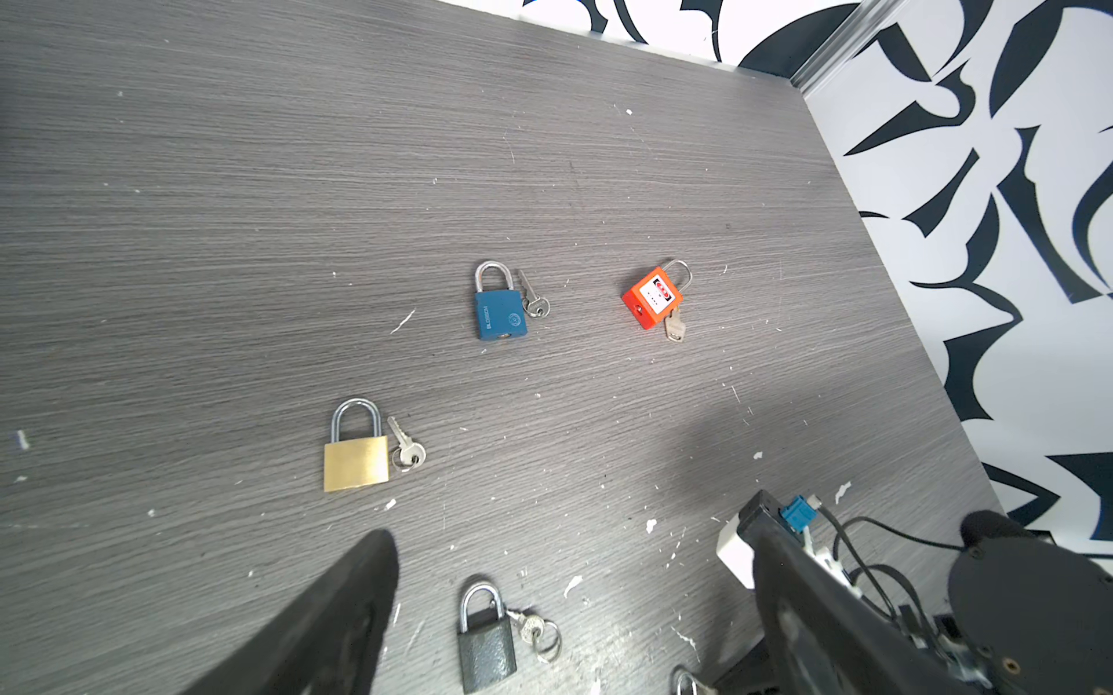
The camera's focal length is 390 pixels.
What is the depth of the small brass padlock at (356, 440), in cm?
23.2
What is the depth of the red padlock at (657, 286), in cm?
35.4
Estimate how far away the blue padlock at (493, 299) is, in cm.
31.4
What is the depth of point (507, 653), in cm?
23.7
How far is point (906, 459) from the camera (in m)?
0.460
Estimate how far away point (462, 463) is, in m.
0.273
